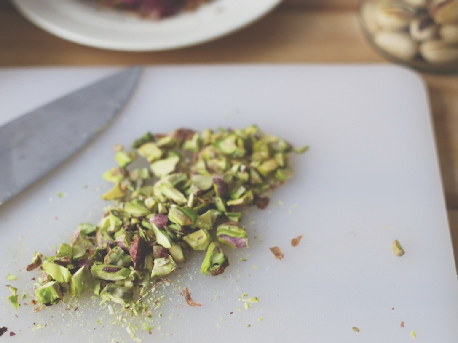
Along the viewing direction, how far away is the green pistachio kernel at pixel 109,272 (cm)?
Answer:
about 27.7 cm
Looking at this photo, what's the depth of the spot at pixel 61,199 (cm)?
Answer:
about 31.0 cm
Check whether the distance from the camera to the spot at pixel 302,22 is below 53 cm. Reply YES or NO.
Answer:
YES
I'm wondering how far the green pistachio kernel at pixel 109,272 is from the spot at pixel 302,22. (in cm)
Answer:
about 16.6 cm
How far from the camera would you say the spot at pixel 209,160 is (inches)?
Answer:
about 12.1 in
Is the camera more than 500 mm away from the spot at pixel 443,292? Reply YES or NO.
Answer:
NO
